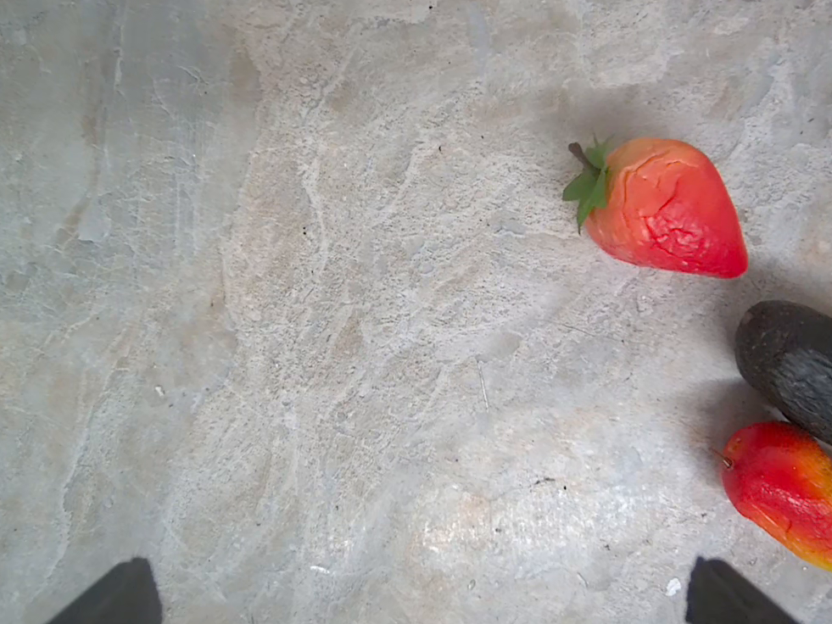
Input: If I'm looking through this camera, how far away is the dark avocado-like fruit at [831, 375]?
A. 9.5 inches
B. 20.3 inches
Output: A.
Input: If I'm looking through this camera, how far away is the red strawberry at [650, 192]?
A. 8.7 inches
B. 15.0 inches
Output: A.
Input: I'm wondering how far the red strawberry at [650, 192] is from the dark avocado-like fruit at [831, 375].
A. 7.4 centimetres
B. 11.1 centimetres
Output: B.
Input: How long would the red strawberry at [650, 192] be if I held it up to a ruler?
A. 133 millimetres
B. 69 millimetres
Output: B.
